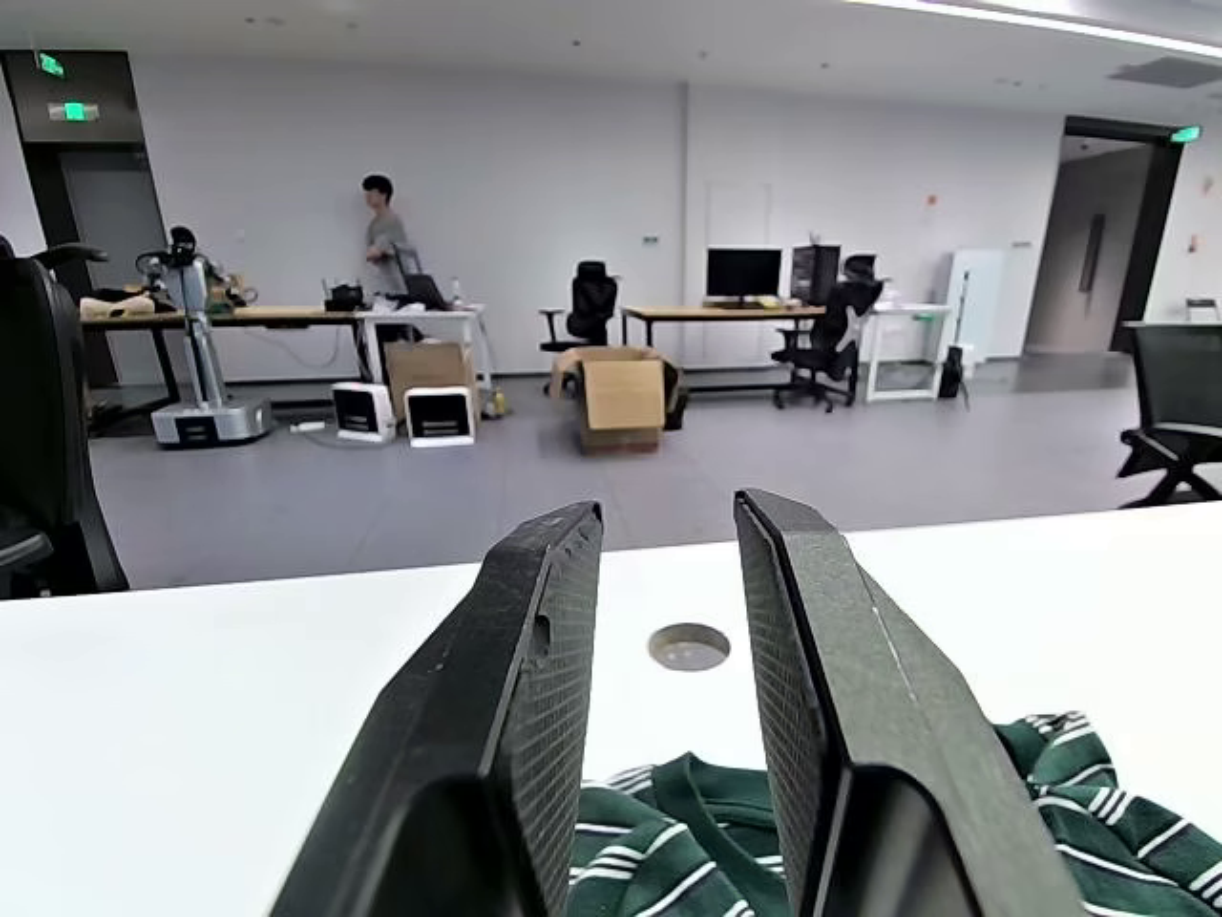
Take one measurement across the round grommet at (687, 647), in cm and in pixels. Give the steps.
Real span ~ 5.7 cm
Endpoints: (646, 647), (730, 647)
Span in pixels = 730 - 646 = 84 px
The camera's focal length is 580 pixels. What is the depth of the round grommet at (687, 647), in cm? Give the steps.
Depth = focal length * real span / span in pixels = 580 * 5.7 / 84 = 39.4 cm
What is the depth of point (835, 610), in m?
0.064
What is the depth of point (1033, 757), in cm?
28.5
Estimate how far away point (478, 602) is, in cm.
6.7
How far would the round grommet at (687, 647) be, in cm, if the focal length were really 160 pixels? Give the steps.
Depth = focal length * real span / span in pixels = 160 * 5.7 / 84 = 10.9 cm
